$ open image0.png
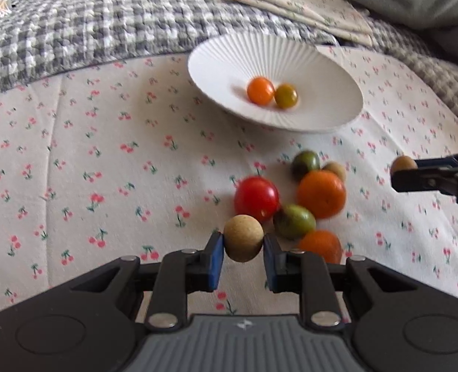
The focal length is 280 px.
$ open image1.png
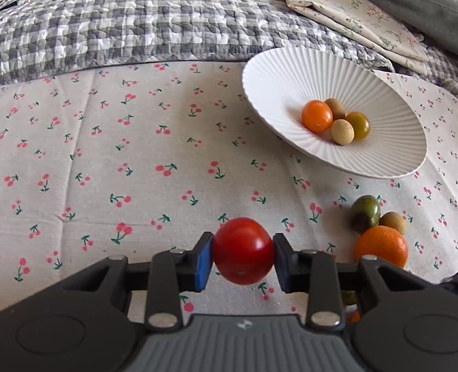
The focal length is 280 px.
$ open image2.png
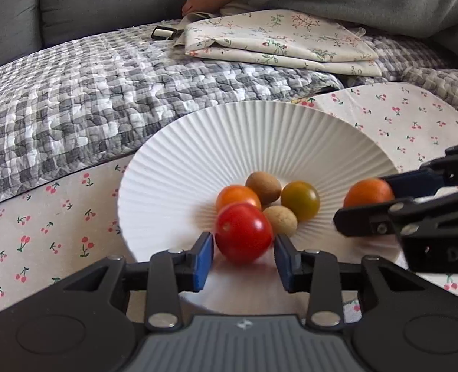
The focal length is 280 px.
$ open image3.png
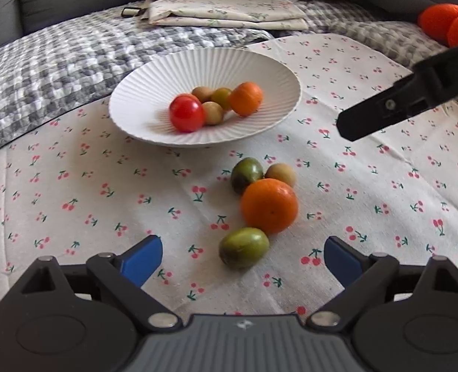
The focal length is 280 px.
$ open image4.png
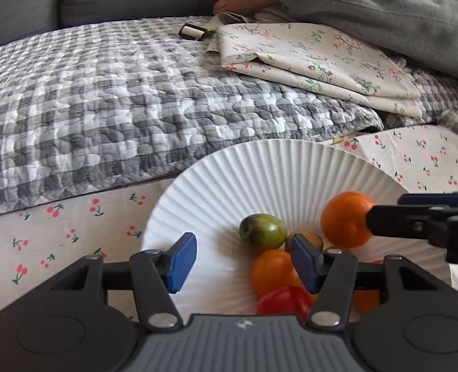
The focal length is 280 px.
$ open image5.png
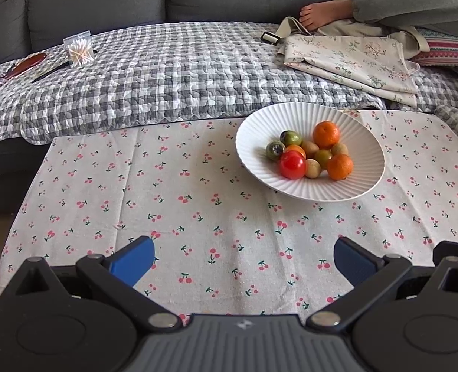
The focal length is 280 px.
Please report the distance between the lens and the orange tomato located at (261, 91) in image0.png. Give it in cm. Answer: 30.0 cm from the camera.
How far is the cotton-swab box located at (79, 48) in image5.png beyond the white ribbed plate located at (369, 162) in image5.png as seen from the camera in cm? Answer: 18.1 cm, approximately.
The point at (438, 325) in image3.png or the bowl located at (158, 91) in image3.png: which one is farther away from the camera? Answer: The bowl located at (158, 91) in image3.png is further.
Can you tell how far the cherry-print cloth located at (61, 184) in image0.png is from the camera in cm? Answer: The depth is 22.5 cm.
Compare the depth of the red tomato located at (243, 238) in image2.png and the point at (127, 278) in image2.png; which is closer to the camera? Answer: I'd say the point at (127, 278) in image2.png.
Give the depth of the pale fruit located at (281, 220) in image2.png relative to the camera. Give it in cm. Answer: Estimated at 18.6 cm.
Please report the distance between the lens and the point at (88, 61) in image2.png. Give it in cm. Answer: 35.7 cm or so.
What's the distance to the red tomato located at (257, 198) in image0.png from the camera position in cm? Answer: 20.9 cm.
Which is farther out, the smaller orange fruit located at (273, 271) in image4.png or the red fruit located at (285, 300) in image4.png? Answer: My answer is the smaller orange fruit.
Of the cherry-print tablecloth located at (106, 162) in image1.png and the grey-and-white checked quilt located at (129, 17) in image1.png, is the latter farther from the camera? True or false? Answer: True
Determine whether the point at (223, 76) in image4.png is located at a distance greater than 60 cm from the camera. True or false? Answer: False
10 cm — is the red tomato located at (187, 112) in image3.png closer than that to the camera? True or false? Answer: False
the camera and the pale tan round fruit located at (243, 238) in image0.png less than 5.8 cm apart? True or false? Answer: False
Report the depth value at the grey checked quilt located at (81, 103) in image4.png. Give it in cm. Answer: Estimated at 23.8 cm.
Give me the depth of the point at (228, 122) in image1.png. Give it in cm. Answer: About 27.2 cm from the camera.
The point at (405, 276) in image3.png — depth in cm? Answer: That's 7.5 cm.
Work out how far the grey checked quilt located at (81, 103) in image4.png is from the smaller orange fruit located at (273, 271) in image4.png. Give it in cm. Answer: That's roughly 23.2 cm.
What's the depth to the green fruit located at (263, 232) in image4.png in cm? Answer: 17.9 cm from the camera.
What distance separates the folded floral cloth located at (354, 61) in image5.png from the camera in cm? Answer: The depth is 55.7 cm.
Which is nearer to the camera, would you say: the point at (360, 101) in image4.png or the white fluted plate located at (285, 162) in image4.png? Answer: Should be the white fluted plate located at (285, 162) in image4.png.
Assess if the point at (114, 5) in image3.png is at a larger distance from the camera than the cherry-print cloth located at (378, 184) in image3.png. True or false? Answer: True
